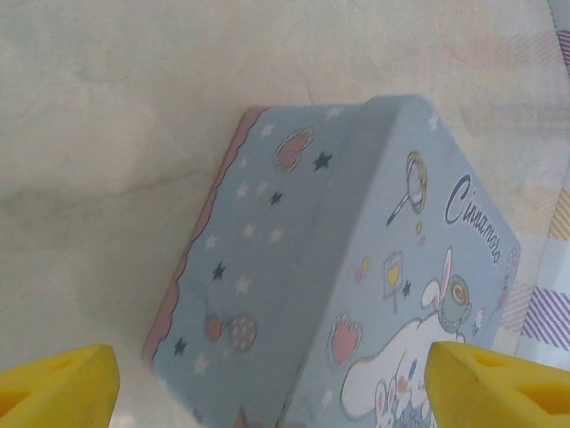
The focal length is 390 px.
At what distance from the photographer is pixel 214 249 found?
0.463 ft

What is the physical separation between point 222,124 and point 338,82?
78 millimetres

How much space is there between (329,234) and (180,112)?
0.077 meters

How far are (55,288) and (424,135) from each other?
13.0cm

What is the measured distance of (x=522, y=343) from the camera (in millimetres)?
669

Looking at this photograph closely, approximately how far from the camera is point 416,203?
5.07 inches

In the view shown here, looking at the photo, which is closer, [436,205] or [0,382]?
[0,382]

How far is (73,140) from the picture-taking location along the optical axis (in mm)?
120

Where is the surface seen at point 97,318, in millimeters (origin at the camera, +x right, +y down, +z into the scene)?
(-67, 37, 135)

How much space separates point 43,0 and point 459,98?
0.292 meters

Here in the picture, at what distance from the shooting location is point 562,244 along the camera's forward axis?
670mm

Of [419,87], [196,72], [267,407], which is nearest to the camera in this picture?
[267,407]

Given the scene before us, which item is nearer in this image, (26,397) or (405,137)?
(26,397)

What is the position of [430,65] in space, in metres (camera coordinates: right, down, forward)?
(0.101, -0.102, 0.271)

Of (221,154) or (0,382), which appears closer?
(0,382)

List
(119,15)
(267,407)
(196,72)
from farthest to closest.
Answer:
1. (196,72)
2. (119,15)
3. (267,407)

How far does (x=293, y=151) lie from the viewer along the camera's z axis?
0.437 feet

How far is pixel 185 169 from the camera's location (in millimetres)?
150

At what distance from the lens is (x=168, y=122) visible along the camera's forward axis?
0.142 meters

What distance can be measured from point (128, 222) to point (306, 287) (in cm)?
7.2

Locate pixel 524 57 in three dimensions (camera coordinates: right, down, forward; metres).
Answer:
(0.244, -0.159, 0.403)

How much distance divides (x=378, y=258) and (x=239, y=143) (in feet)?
0.245

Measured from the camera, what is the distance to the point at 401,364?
14.1 cm
